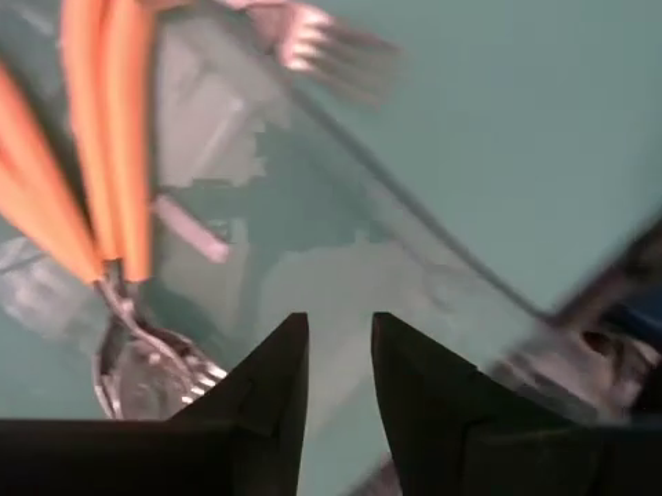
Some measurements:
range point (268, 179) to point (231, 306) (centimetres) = 6.1
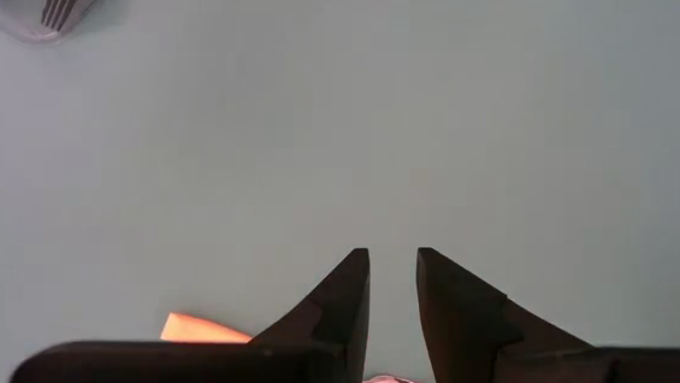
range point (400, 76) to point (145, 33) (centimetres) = 21.9
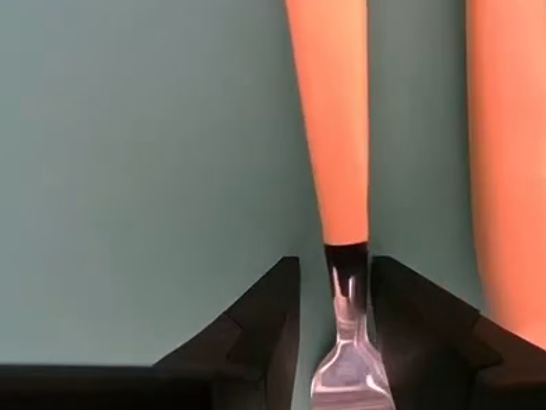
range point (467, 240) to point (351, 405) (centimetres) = 5.0
